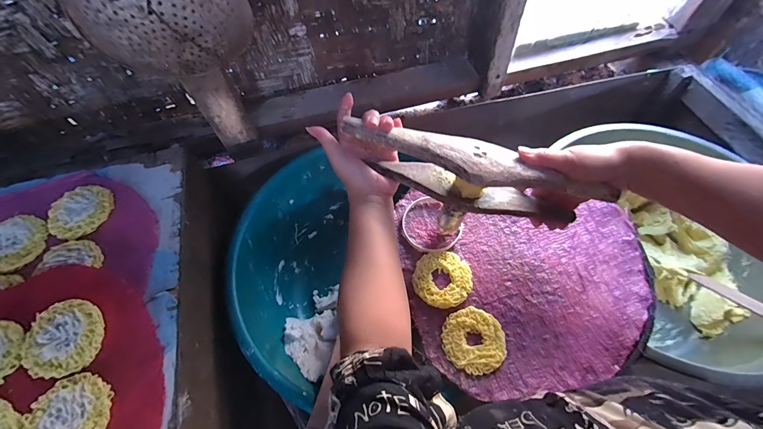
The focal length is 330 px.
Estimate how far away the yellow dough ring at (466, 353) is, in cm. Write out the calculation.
Edges: (474, 306), (474, 376)
Actual size ≈ 8.7 cm
Apparent size = 376 - 306 = 70 px
Depth = focal length · actual size / apparent size = 330 · 8.7 / 70 = 41.0 cm
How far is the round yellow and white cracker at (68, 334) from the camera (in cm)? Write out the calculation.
Edges: (24, 340), (103, 340)
Actual size ≈ 8.7 cm
Apparent size = 103 - 24 = 79 px
Depth = focal length · actual size / apparent size = 330 · 8.7 / 79 = 36.3 cm
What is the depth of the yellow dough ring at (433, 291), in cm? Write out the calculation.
Edges: (411, 281), (472, 281)
Actual size ≈ 8.4 cm
Apparent size = 472 - 411 = 61 px
Depth = focal length · actual size / apparent size = 330 · 8.4 / 61 = 45.4 cm
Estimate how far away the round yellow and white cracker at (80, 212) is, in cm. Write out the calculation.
Edges: (46, 226), (114, 197)
Actual size ≈ 10.1 cm
Apparent size = √((114 - 46)² + (226 - 197)²) = 74 px
Depth = focal length · actual size / apparent size = 330 · 10.1 / 74 = 45.0 cm
